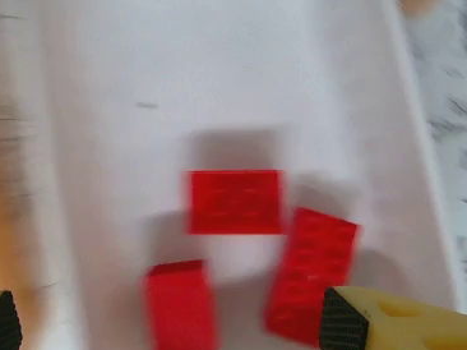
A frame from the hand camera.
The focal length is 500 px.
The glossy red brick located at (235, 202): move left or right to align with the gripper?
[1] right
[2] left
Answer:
[2] left
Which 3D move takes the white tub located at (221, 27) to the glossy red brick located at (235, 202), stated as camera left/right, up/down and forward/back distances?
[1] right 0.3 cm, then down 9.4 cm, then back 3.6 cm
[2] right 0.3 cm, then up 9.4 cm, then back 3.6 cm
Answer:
[1] right 0.3 cm, then down 9.4 cm, then back 3.6 cm
